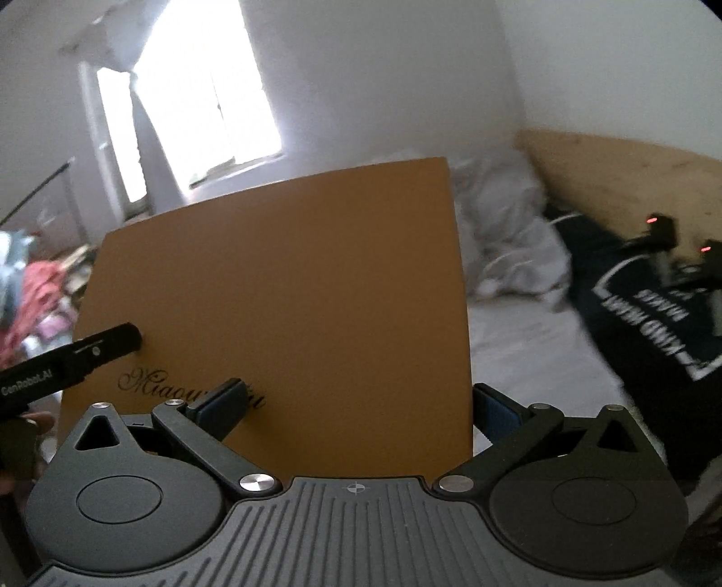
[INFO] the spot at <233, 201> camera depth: 17.0 cm
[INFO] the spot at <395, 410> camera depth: 11.9 cm
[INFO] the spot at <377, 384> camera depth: 12.4 cm
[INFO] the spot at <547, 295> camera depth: 75.1 cm
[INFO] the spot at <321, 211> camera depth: 15.4 cm
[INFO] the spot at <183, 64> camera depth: 111.4 cm
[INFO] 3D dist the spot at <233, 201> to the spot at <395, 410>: 13.5 cm
